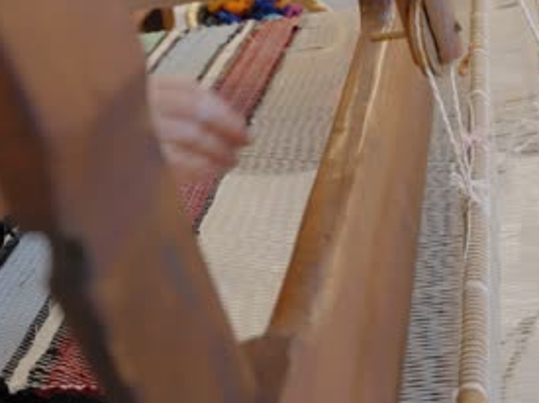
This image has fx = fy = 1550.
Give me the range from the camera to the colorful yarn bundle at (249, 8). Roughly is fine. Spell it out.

Two hundred sixty-four centimetres

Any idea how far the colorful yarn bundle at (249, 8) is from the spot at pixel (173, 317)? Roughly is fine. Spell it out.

One hundred sixty-three centimetres

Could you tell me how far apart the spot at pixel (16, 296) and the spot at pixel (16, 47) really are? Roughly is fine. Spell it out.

Sixty-seven centimetres

